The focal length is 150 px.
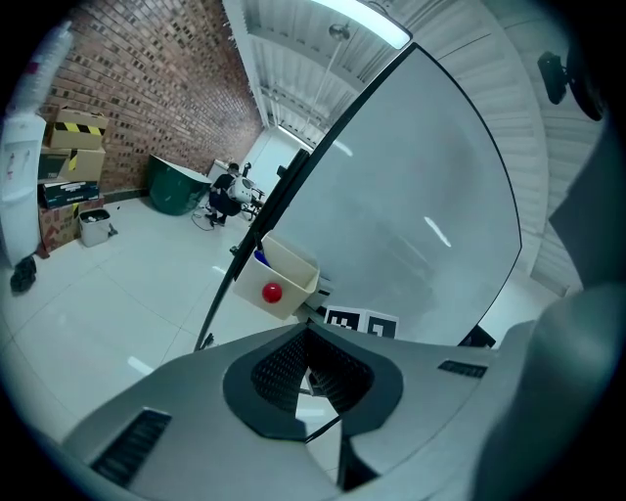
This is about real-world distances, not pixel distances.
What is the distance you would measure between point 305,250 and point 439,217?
1.220 ft

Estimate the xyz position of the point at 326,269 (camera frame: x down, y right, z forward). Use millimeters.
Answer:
(61, 39, 351)

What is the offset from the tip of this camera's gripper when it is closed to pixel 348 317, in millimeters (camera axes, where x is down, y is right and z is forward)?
(45, 44, 74)

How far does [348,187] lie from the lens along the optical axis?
0.965 feet

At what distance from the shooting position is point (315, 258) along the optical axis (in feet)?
1.115

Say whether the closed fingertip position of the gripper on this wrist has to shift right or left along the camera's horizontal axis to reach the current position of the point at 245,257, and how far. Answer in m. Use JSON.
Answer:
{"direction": "left", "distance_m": 0.149}

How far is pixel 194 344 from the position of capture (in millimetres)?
732

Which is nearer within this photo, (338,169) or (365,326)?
(365,326)

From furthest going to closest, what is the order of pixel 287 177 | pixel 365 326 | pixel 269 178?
pixel 269 178 > pixel 287 177 > pixel 365 326

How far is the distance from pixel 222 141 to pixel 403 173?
370.5 centimetres

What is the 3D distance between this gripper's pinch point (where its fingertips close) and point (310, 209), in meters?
0.232

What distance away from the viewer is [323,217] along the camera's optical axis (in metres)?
0.312

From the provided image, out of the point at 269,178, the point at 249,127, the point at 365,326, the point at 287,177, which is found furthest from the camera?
the point at 269,178

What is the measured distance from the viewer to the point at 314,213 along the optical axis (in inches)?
12.12

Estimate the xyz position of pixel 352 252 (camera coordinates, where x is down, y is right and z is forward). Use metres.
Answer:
(0.020, 0.100, 0.340)

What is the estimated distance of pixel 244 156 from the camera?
13.253ft

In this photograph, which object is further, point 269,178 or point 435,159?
point 269,178

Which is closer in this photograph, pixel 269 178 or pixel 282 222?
pixel 282 222

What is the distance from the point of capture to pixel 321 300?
33.8 cm

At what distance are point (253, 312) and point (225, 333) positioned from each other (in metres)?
0.390

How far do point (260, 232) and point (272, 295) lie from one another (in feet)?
0.464

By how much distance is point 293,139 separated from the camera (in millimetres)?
4060

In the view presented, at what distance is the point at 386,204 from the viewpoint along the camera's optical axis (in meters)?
0.308

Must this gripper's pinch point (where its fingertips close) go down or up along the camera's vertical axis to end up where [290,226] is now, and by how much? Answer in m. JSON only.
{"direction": "up", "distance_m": 0.092}

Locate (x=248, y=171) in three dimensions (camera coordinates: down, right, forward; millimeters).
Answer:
(-2261, -1902, 4151)

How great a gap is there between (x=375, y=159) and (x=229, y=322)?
1426 mm

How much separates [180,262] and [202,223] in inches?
40.06
